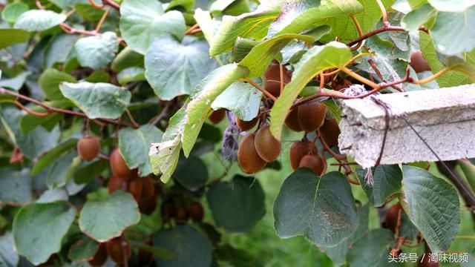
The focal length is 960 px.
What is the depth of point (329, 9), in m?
1.449
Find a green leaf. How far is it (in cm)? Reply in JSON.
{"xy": [305, 76], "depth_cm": 133.0}
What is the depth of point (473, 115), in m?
1.417
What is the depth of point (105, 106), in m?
1.981
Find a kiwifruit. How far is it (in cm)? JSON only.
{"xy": [249, 156], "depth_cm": 157.7}
